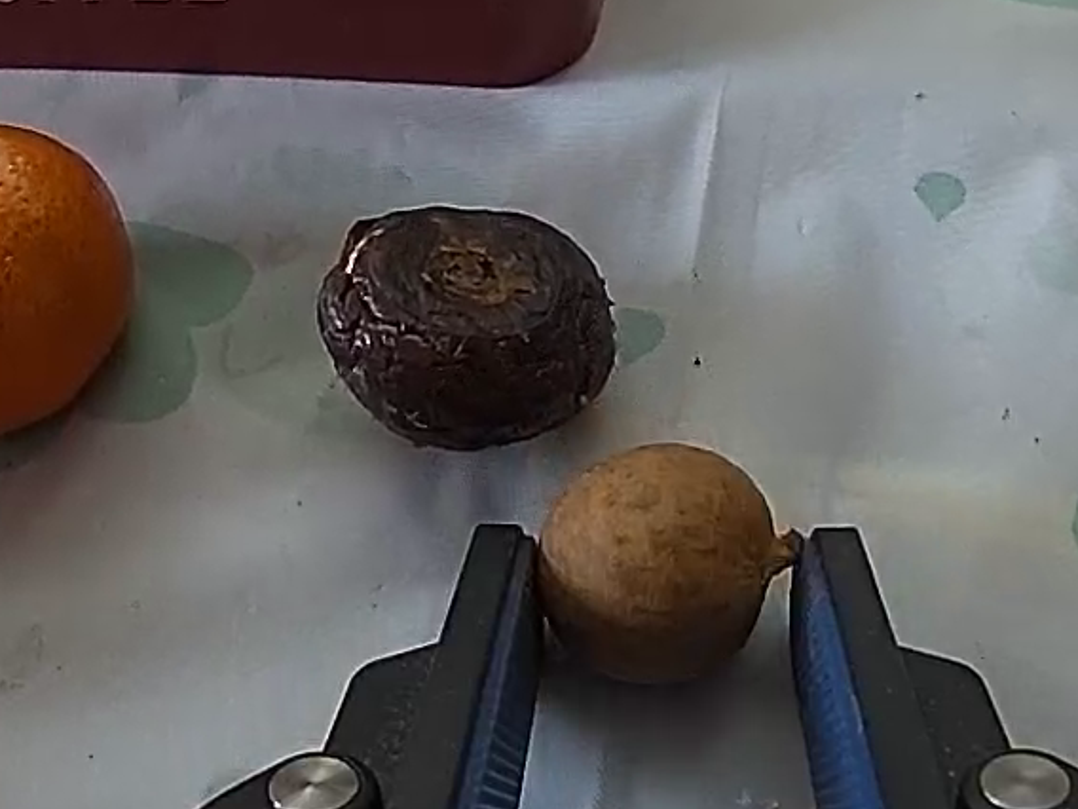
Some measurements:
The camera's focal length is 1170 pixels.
- brown longan in view: YES
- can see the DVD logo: NO
